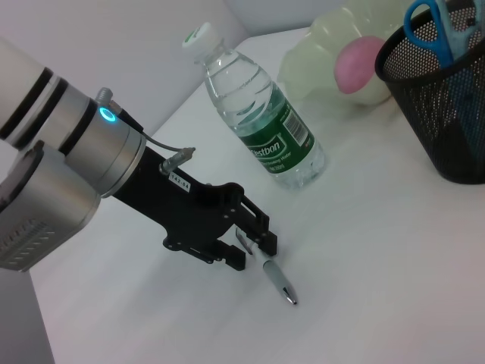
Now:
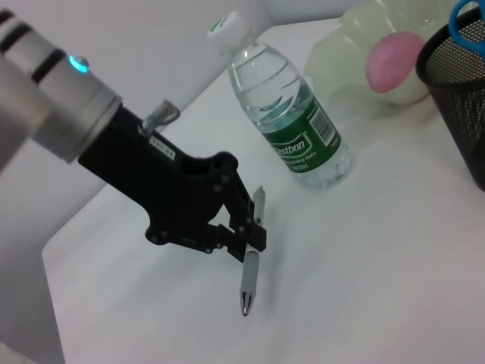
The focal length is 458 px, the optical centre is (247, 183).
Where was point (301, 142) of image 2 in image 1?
[277, 144]
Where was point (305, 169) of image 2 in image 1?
[281, 169]
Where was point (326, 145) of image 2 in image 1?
[300, 145]
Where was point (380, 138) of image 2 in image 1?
[351, 137]
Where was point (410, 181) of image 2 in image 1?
[379, 175]
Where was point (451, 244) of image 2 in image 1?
[418, 229]
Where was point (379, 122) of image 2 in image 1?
[349, 122]
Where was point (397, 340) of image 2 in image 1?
[372, 321]
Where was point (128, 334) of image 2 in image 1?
[118, 339]
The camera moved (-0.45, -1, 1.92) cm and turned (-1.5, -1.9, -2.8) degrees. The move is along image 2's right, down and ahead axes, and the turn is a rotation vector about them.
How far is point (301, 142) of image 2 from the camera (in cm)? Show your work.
Match in image 1: (277, 144)
Lens distortion: small
With the camera's turn undone = (277, 144) rotated by (1.5, 1.9, 2.8) degrees = (295, 134)
Parallax in y = 134 - 142 = -8 px, too small to triangulate
Depth ≈ 40.4 cm
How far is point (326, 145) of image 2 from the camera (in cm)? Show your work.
Match in image 1: (300, 145)
Lens distortion: small
With the camera's turn undone = (300, 145) rotated by (1.5, 1.9, 2.8) degrees = (318, 136)
Parallax in y = 136 - 145 = -9 px, too small to triangulate
Depth ≈ 41.1 cm
